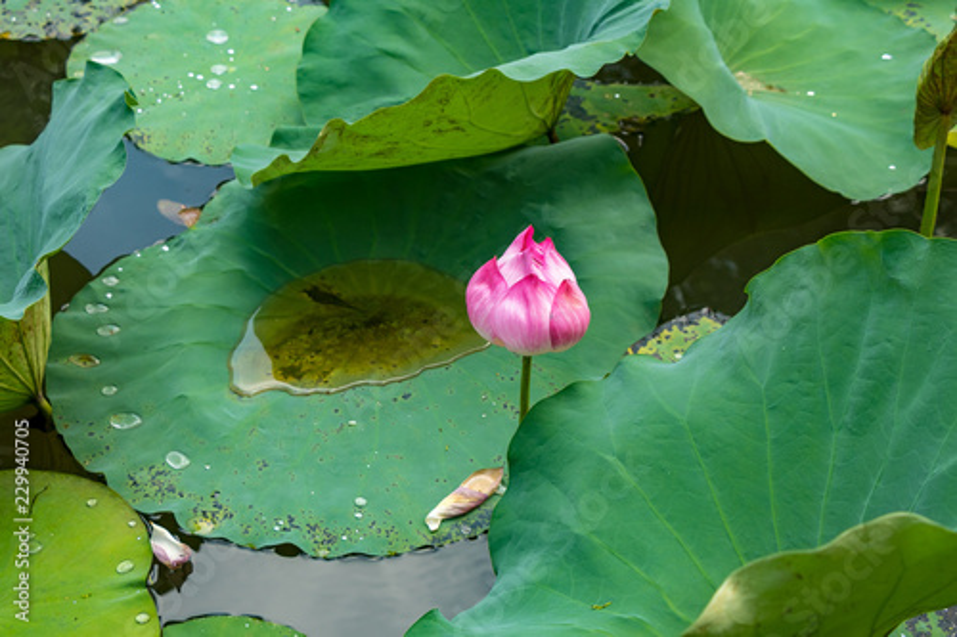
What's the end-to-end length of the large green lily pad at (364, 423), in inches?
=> 19.5
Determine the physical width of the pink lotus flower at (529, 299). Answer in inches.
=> 3.3
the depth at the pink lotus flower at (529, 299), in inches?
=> 42.5
